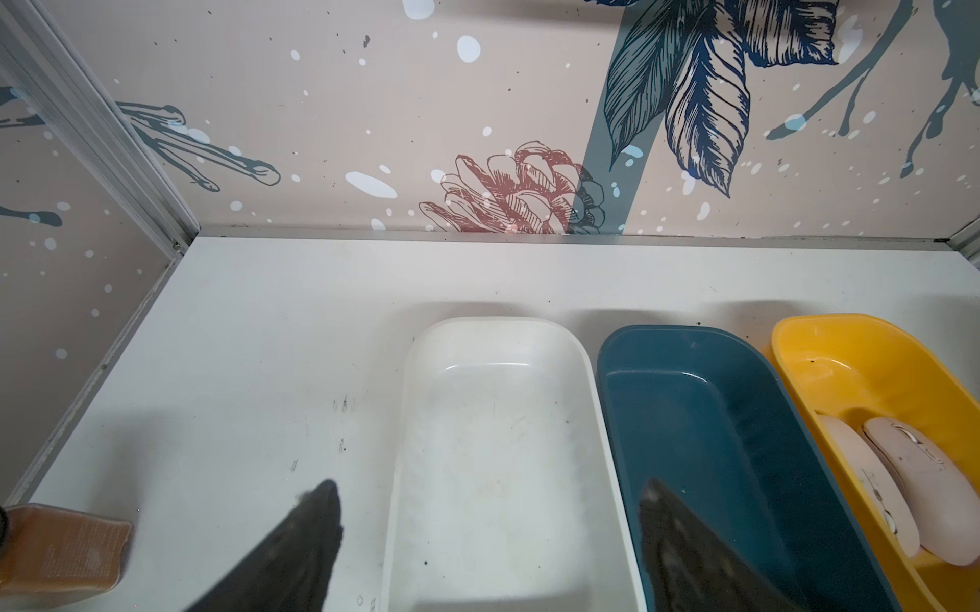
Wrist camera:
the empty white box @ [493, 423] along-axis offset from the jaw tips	0.183 metres.
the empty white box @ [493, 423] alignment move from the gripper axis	Right by 0.006 metres; down by 0.162 metres.
